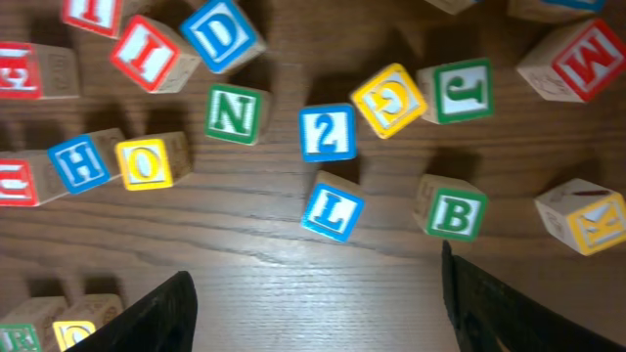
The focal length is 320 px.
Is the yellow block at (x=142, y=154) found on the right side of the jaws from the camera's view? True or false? False.
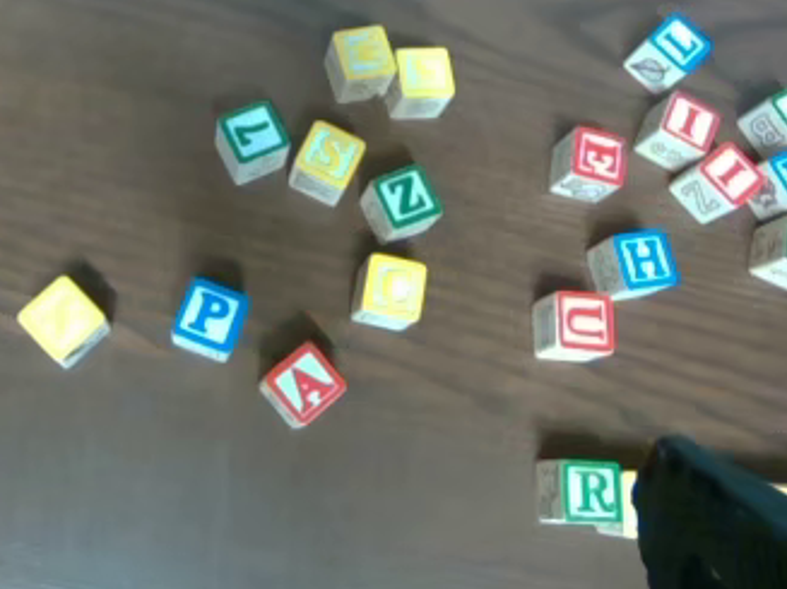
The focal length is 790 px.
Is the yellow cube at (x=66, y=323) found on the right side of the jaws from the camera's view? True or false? False.
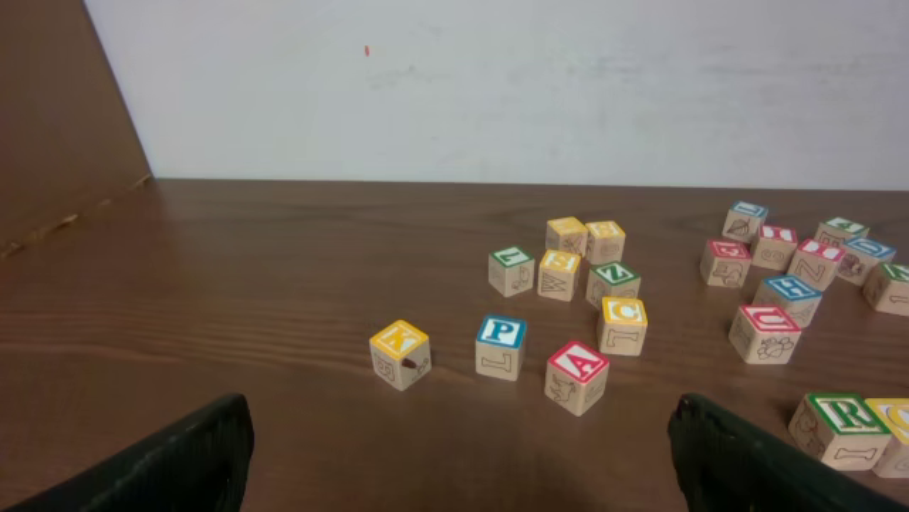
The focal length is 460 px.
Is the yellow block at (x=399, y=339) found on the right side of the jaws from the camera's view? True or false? False.
